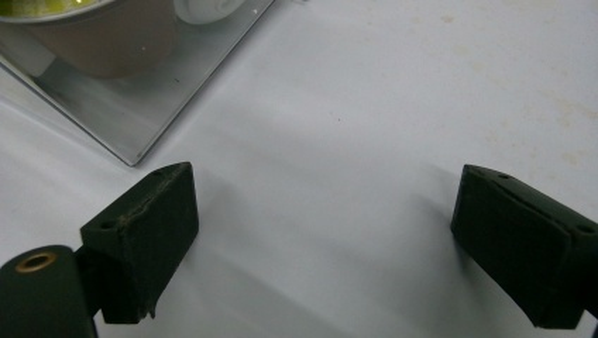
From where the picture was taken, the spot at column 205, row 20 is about 0.178 m away.
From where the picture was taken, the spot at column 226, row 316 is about 0.123 m away.
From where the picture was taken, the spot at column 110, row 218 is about 0.068 m away.
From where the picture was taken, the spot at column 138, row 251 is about 0.070 m away.
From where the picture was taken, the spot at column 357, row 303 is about 0.124 m away.
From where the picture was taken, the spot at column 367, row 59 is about 0.176 m away.
